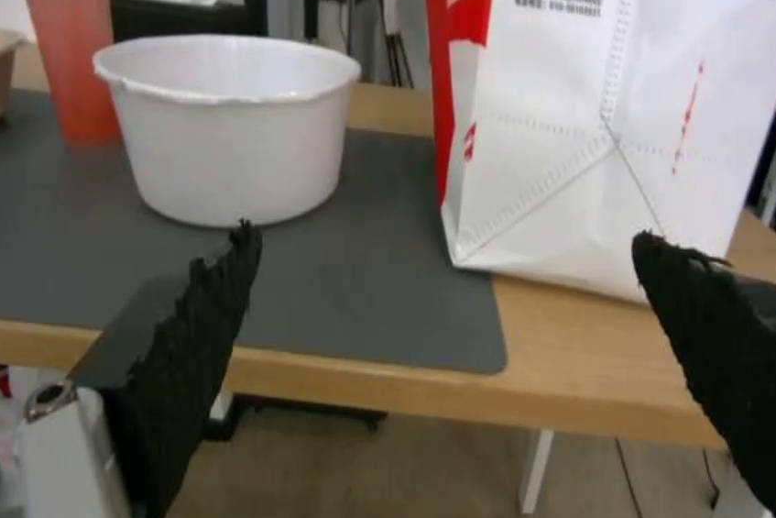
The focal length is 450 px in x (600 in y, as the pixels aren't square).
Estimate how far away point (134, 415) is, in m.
0.071
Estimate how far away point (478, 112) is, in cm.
32.8
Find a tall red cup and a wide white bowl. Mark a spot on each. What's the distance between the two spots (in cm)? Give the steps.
Tall red cup: pixel (60, 23), depth ~ 44.3 cm
Wide white bowl: pixel (229, 123), depth ~ 33.4 cm
Offset across the image ~ 23.5 cm
Depth offset = 44.3 - 33.4 = 10.9 cm
Straight-line distance = sqrt(offset across the image**2 + depth offset**2) = sqrt(23.5**2 + 10.9**2) = 25.9 cm
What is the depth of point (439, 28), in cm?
36.4
